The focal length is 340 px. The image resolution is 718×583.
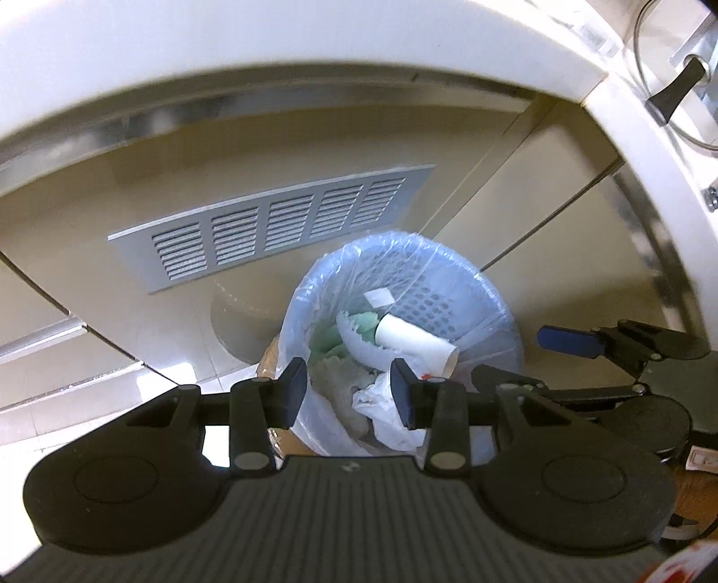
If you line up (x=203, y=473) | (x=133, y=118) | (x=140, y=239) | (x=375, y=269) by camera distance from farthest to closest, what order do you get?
(x=375, y=269), (x=140, y=239), (x=133, y=118), (x=203, y=473)

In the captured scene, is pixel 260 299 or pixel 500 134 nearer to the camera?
pixel 500 134

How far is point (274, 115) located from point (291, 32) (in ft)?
0.207

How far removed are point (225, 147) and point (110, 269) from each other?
0.367ft

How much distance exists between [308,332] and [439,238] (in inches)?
8.52

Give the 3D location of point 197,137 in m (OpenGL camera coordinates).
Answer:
(-0.067, 0.064, -0.125)

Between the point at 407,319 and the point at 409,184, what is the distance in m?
0.220

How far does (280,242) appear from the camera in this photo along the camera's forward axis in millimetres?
248

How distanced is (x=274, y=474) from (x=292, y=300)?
0.732 ft

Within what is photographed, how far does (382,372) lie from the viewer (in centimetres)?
36.2

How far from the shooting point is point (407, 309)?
417mm

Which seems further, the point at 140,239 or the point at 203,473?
the point at 140,239

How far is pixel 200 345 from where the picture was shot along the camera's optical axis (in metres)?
0.394

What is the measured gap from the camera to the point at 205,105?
111 millimetres

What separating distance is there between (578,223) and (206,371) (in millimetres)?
583

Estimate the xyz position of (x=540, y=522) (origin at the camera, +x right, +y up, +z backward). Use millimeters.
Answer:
(32, -40, -38)

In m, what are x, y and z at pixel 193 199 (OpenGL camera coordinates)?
(-0.083, 0.045, -0.161)

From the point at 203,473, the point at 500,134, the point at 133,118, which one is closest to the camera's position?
the point at 203,473

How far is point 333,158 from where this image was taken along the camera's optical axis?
7.26 inches

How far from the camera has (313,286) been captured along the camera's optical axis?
286mm

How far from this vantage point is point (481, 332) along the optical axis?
35.2 centimetres

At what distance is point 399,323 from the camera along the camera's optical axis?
16.58 inches

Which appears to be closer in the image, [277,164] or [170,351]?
[277,164]
